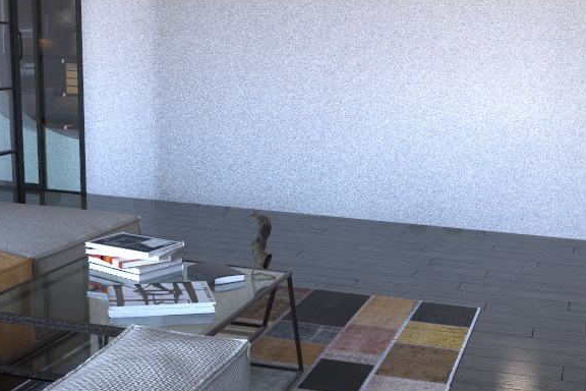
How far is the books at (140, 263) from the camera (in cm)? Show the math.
Edges: (90, 264), (181, 264)
Physical size: about 31.3 cm
Size in pixels = 181 - 90 = 91 px
Focal length: about 900 px
Depth = focal length * physical size / size in pixels = 900 * 31.3 / 91 = 309.6 cm
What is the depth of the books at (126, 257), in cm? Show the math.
Edges: (85, 249), (181, 248)
Physical size: about 32.9 cm
Size in pixels = sqrt((181 - 85)^2 + (249 - 248)^2) = 96 px
Depth = focal length * physical size / size in pixels = 900 * 32.9 / 96 = 308.4 cm
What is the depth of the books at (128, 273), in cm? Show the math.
Edges: (89, 272), (183, 269)
Physical size: about 32.7 cm
Size in pixels = sqrt((183 - 89)^2 + (272 - 269)^2) = 94 px
Depth = focal length * physical size / size in pixels = 900 * 32.7 / 94 = 313.1 cm
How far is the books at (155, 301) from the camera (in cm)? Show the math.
Edges: (108, 302), (213, 297)
Physical size: about 32.0 cm
Size in pixels = sqrt((213 - 108)^2 + (302 - 297)^2) = 105 px
Depth = focal length * physical size / size in pixels = 900 * 32.0 / 105 = 274.3 cm
